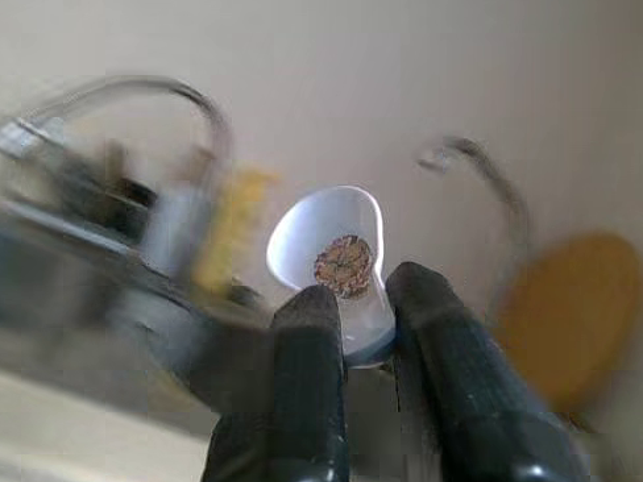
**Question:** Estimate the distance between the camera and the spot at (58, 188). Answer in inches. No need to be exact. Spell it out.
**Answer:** thirty inches

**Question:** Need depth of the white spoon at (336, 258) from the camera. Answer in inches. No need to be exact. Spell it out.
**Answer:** five inches

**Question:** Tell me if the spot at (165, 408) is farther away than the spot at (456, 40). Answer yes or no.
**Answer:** no

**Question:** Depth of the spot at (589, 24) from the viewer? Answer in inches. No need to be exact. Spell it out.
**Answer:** thirty-five inches

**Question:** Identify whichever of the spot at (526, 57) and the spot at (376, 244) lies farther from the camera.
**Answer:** the spot at (526, 57)

